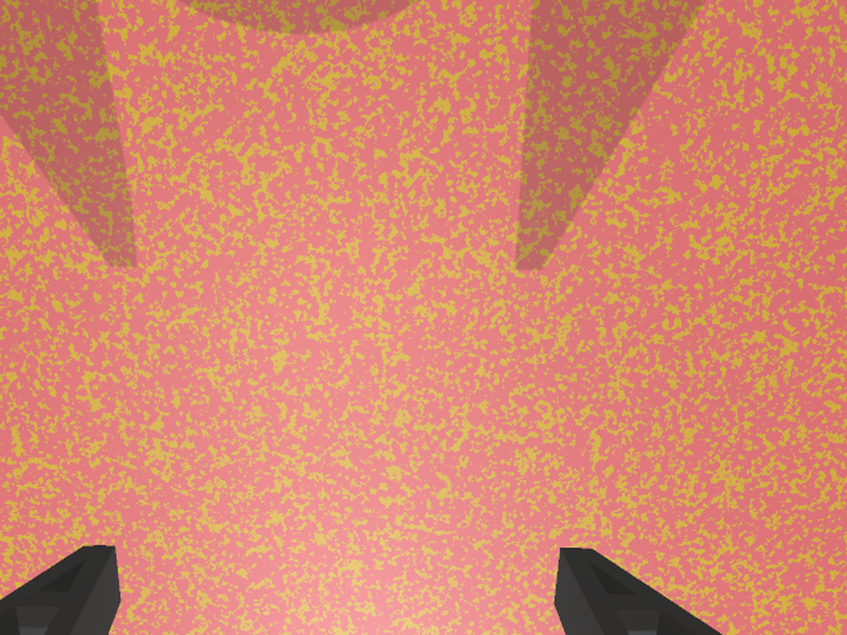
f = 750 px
Please report the distance between the fingertips and point x=430, y=423.
~46 mm
How far are you from point x=810, y=290? Measure from the fingertips.
~107 mm
